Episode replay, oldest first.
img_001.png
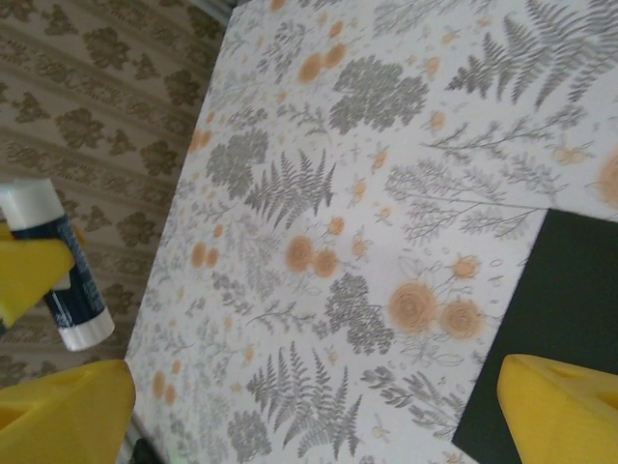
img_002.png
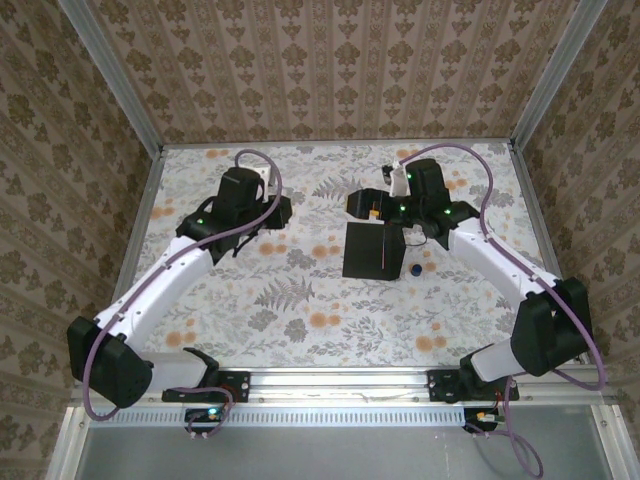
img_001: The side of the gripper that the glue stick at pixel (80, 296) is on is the left.
